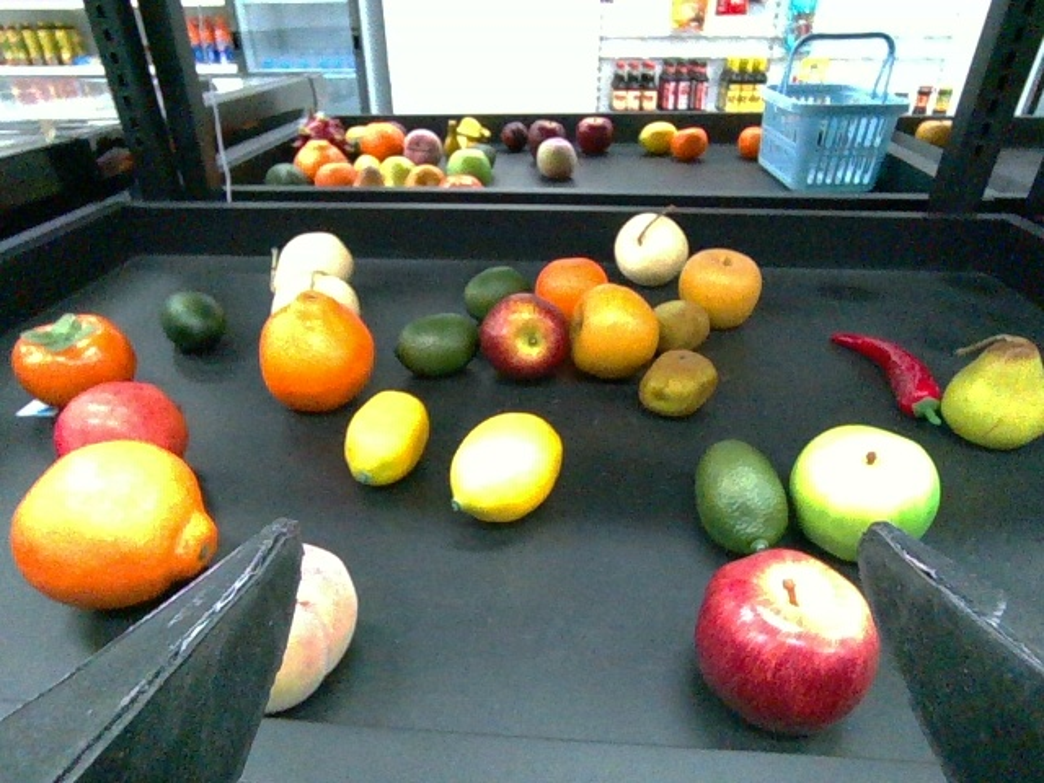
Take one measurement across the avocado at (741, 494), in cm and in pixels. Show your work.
Actual size ≈ 5.6 cm
Edges: (696, 510), (780, 482)
Apparent size = √((780 − 696)² + (510 − 482)²) = 89 px
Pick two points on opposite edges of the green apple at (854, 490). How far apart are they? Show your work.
Actual size ≈ 8.9 cm
Edges: (794, 512), (934, 461)
Apparent size = √((934 − 794)² + (512 − 461)²) = 149 px
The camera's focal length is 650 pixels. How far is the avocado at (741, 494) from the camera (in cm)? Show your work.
Depth = focal length × actual size ÷ apparent size = 650 × 5.6 ÷ 89 = 40.9 cm
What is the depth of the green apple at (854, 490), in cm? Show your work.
Depth = focal length × actual size ÷ apparent size = 650 × 8.9 ÷ 149 = 38.8 cm
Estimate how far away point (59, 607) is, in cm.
38.0
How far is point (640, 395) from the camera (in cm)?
58.2
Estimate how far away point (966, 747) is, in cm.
7.9
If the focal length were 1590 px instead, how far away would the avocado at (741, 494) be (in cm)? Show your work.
Depth = focal length × actual size ÷ apparent size = 1590 × 5.6 ÷ 89 = 100.0 cm
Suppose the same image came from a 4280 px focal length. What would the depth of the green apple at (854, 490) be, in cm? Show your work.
Depth = focal length × actual size ÷ apparent size = 4280 × 8.9 ÷ 149 = 255.7 cm
